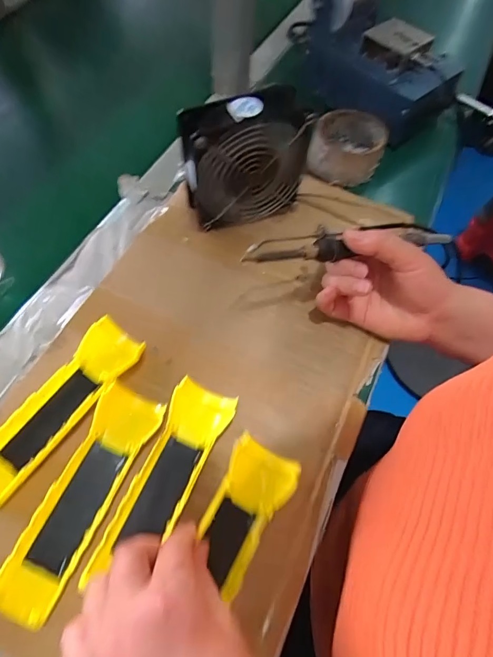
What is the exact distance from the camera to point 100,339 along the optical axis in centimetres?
35.7

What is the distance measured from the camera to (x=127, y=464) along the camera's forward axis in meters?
0.31

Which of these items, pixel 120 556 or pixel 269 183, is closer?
pixel 120 556

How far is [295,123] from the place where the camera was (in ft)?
1.24

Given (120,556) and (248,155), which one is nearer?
(120,556)

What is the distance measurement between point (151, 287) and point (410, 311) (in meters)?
0.25

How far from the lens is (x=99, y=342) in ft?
1.17

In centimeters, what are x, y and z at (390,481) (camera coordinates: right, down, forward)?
(10.2, 10.9, 28.8)

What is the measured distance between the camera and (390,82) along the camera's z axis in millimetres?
512

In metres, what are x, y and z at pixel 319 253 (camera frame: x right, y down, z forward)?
(0.063, -0.065, 0.350)

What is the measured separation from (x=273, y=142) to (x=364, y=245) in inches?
5.16

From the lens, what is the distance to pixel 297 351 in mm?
388

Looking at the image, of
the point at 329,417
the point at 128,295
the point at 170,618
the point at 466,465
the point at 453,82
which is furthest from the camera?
the point at 453,82

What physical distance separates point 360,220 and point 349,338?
6.32 inches

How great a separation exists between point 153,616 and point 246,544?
107 millimetres

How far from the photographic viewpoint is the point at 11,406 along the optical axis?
13.54 inches

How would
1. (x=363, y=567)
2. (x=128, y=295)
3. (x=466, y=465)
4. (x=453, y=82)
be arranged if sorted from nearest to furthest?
(x=466, y=465) → (x=363, y=567) → (x=128, y=295) → (x=453, y=82)

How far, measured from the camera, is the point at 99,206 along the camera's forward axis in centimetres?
172.7

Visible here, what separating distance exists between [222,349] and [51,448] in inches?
6.39

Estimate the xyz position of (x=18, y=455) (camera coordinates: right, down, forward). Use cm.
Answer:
(-18.4, 10.2, 32.8)

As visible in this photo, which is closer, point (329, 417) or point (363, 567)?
point (363, 567)

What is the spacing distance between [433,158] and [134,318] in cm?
48.6

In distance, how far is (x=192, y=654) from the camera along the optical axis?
0.629 ft
